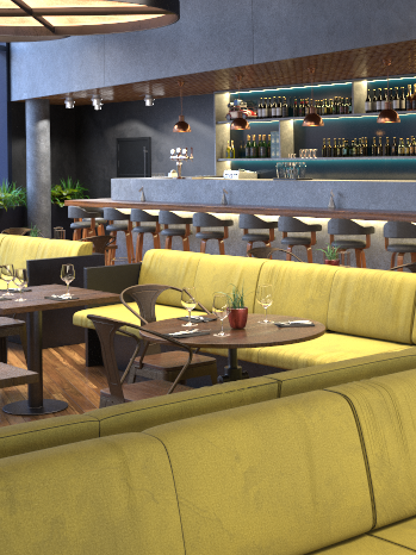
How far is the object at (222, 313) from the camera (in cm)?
550.1
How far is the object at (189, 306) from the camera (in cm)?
584.2
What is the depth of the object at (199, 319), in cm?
600.9
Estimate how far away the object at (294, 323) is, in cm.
578.9
